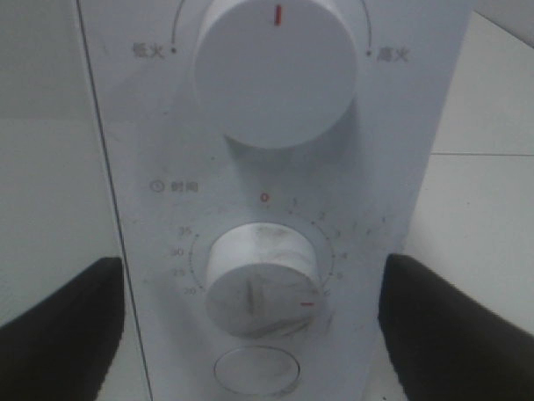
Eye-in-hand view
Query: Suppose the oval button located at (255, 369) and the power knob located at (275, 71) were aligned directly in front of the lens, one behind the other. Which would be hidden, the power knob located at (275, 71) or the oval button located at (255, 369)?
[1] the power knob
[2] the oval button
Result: 2
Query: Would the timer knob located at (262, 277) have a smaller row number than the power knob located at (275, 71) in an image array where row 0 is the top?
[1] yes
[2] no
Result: 2
